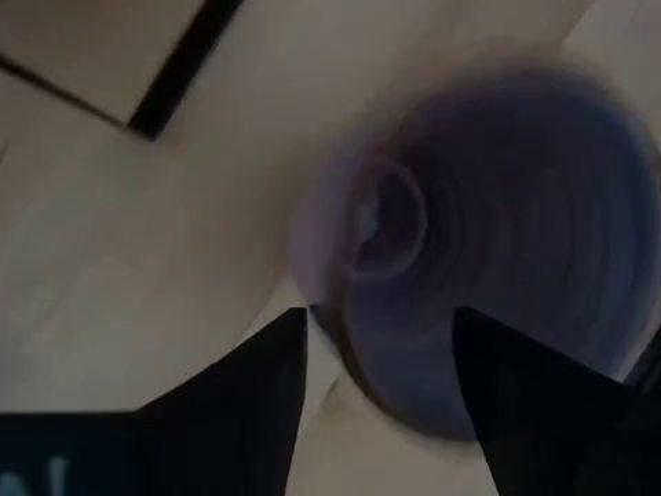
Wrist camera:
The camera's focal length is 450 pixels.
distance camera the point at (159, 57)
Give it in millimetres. The point at (159, 57) sits about 162 mm away.
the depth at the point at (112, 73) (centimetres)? It's roughly 15.9 cm from the lens.
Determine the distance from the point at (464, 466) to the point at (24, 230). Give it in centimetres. The distance is about 22.2 cm.
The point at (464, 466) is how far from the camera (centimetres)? 22.4 cm or so.
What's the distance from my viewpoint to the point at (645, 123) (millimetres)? Roughly 223 mm.
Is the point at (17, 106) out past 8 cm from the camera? yep
